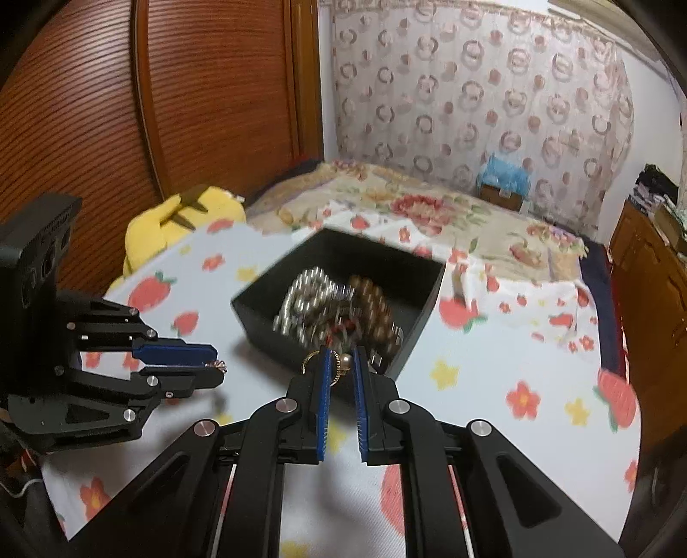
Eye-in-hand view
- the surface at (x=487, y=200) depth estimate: 145.7 centimeters.
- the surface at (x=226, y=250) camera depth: 34.7 centimeters.
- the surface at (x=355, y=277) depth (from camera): 27.3 centimeters.
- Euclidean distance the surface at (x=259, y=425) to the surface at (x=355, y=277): 21.5 centimeters.
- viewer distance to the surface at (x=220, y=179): 90.0 centimeters.
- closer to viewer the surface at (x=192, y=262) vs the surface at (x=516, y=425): The surface at (x=516, y=425).
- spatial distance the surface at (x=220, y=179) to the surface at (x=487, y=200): 153.0 centimeters.
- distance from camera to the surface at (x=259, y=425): 6.9 centimeters.
